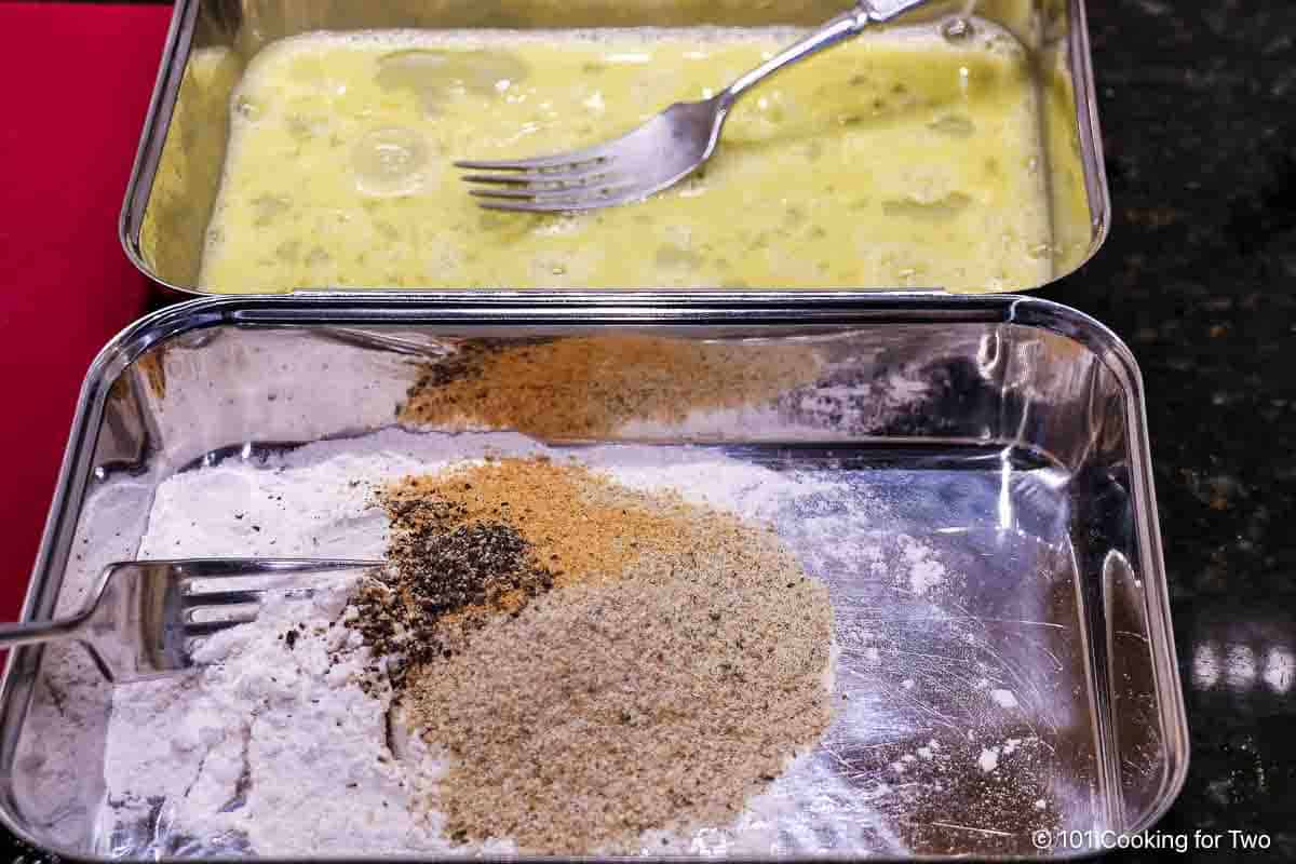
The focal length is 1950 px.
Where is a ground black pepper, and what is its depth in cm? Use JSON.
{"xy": [441, 582], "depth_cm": 41.8}
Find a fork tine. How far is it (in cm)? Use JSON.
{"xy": [551, 192], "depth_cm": 48.6}
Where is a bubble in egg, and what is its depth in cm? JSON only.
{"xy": [390, 162], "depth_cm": 50.0}
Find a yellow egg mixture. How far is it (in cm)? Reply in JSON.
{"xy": [745, 219], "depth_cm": 48.9}
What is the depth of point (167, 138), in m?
0.472
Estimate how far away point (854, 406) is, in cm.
45.8
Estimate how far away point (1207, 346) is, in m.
0.469
